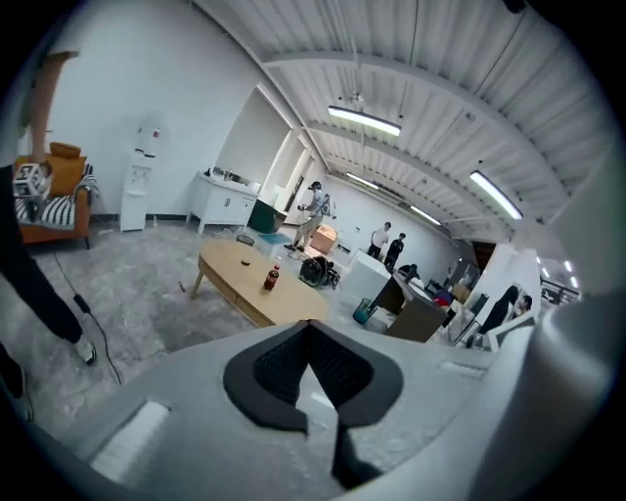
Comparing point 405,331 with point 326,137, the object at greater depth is point 326,137.
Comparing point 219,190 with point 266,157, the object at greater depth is point 266,157.
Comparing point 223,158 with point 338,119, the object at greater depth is point 338,119.
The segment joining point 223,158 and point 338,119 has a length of two hundred forty-four centimetres.
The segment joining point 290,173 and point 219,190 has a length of two hundred eighty-eight centimetres.
